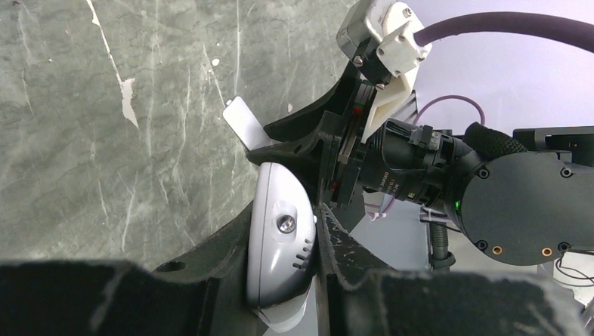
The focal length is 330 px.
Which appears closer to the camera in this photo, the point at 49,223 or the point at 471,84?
the point at 49,223

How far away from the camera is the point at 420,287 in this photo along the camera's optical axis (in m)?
0.033

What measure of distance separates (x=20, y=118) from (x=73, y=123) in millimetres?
24

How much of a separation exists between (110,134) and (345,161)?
15.0 cm

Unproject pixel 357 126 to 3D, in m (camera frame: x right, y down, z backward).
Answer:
(0.039, -0.027, -0.212)

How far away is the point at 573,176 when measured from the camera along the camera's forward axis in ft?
0.473

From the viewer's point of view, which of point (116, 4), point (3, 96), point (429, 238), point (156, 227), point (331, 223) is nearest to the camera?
point (331, 223)

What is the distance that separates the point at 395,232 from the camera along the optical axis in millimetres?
655

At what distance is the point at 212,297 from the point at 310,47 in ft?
1.218

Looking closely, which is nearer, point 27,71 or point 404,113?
point 27,71

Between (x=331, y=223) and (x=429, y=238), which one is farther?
(x=429, y=238)

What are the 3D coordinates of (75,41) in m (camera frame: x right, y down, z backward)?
(-0.128, -0.074, -0.191)

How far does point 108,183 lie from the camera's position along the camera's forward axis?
208 millimetres

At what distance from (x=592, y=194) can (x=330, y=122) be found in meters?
0.137

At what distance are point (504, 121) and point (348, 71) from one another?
568 millimetres

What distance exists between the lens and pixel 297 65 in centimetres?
36.8

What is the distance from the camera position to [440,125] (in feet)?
2.386

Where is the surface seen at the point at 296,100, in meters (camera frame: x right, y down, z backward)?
(0.000, -0.077, -0.369)

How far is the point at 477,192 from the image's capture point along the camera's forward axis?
157mm

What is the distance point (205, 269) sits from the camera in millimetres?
75

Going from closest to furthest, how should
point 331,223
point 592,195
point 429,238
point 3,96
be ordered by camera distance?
point 331,223 < point 592,195 < point 3,96 < point 429,238

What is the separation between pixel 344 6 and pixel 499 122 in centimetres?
42.4

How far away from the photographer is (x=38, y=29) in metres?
0.176
